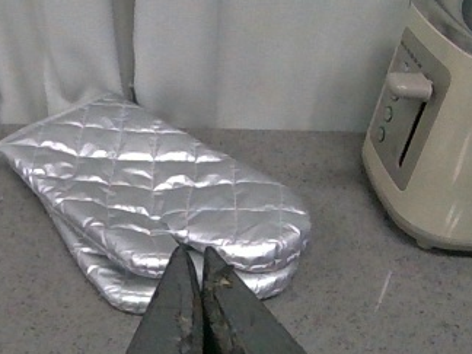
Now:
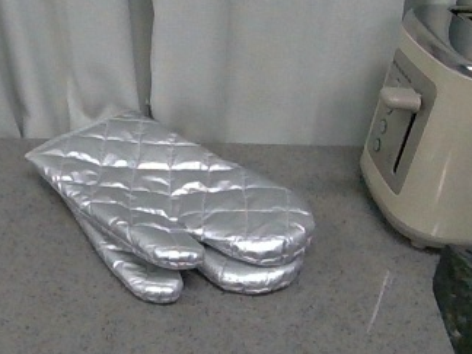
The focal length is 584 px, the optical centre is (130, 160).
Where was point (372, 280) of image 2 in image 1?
[373, 285]
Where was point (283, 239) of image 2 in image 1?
[275, 243]
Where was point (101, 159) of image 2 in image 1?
[78, 149]
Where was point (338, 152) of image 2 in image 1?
[338, 138]
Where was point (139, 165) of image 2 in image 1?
[119, 156]
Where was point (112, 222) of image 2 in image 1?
[87, 223]
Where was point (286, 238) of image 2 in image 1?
[278, 241]
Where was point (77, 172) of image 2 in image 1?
[51, 164]
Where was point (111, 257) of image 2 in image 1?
[86, 260]
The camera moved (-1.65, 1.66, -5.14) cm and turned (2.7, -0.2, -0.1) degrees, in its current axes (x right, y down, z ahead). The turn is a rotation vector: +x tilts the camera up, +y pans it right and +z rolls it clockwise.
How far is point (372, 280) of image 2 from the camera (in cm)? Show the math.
In image 1: (373, 285)
Lens distortion: small
Without the rotation = (373, 285) rotated by (-2.7, 0.2, 0.1) degrees = (378, 315)
Parallax in y = 315 − 280 = 35 px
Pixels from centre = 315 − 160 = 155 px
Depth = (focal length × move down − pixels from centre × move ahead) ÷ parallax = (584 × 1.66 − 155 × (-5.14)) ÷ 35 = (969.44 − (-796.7)) ÷ 35 = 1766.14 ÷ 35 = 50.5 cm
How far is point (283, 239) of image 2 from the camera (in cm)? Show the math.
In image 1: (275, 243)
Lens distortion: small
Without the rotation = (275, 243) rotated by (-2.7, 0.2, 0.1) degrees = (278, 272)
Parallax in y = 272 − 239 = 33 px
Pixels from centre = 272 − 160 = 112 px
Depth = (focal length × move down − pixels from centre × move ahead) ÷ parallax = (584 × 1.66 − 112 × (-5.14)) ÷ 33 = (969.44 − (-575.68)) ÷ 33 = 1545.12 ÷ 33 = 46.8 cm
